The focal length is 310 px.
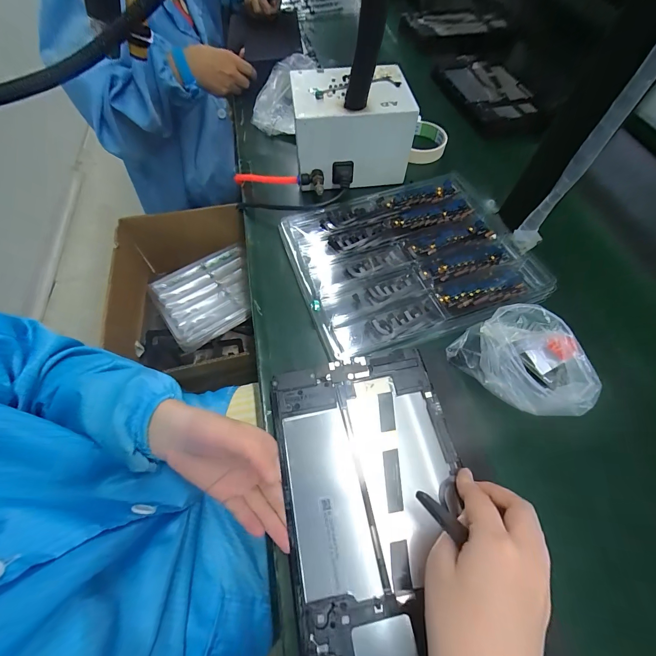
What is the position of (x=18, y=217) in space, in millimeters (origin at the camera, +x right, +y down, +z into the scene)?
(-1252, -447, 1241)

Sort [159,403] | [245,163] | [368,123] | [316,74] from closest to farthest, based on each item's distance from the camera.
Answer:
1. [159,403]
2. [368,123]
3. [316,74]
4. [245,163]

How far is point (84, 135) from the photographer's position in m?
1.17

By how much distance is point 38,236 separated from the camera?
1.28 m

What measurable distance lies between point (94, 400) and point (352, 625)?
0.878 ft

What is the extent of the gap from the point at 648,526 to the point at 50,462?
49.0cm

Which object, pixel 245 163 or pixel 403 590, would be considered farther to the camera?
pixel 245 163

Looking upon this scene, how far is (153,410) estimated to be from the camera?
10.41 inches

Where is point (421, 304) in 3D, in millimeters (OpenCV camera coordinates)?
(109, -28, 356)

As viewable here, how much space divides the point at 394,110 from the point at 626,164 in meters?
0.39

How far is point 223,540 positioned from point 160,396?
19.6 cm

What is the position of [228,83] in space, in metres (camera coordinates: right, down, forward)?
(-0.191, -0.471, 0.591)

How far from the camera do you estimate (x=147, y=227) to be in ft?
2.34

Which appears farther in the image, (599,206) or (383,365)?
(599,206)

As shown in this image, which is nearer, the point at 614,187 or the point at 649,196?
the point at 614,187

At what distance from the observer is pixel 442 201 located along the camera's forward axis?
42.8 cm

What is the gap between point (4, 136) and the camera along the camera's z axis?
1139 millimetres

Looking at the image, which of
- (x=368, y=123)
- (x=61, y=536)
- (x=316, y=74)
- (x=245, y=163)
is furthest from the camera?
(x=245, y=163)

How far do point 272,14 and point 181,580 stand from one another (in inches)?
39.26

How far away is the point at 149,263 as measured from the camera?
2.591 feet

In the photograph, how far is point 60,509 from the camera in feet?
0.73

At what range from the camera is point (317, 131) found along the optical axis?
390 millimetres

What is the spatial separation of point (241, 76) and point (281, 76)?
2.96 inches
